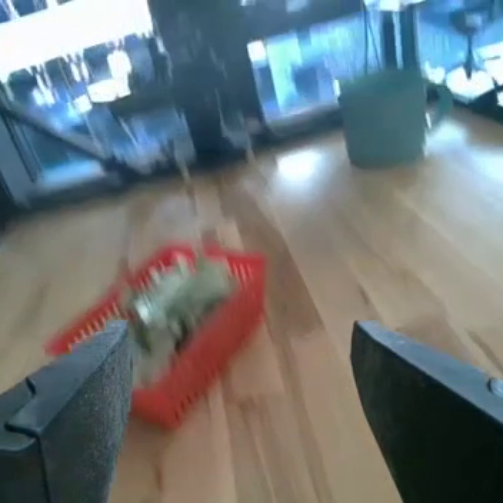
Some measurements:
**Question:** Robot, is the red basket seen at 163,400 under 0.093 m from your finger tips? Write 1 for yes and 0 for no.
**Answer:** 0

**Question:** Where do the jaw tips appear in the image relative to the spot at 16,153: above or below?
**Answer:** below

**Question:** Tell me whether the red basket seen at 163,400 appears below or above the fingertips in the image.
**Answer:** below

